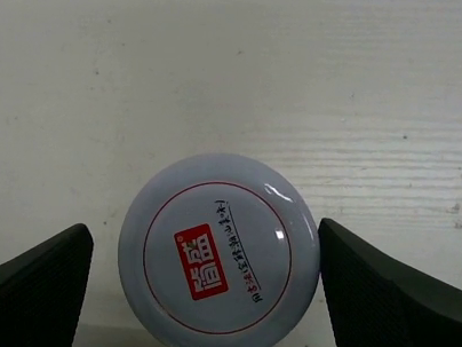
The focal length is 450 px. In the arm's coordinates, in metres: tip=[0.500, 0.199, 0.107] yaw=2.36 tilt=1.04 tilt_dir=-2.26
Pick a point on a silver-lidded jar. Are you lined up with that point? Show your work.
Silver-lidded jar: at (218, 273)
Where the gripper would land if lowered vertically: (203, 231)
Error right in the picture ≈ 0.008 m
Error up in the picture ≈ -0.013 m
Picture right, in the arm's axes = (cos(yaw), sin(yaw)) = (cos(2.36), sin(2.36)) = (-0.710, 0.704)
Picture up, in the arm's axes = (-sin(yaw), cos(yaw)) = (-0.704, -0.710)
Move = error right × picture right + error up × picture up = 0.008 × (-0.710, 0.704) + (-0.013) × (-0.704, -0.710) = (0.003, 0.015) m
Goal = tip + move = (0.500, 0.199) + (0.003, 0.015) = (0.503, 0.214) m
Length of the move = √(0.003² + 0.015²) = 0.015 m
Lined up (within 0.02 m)? 0.015 < 0.02, so yes
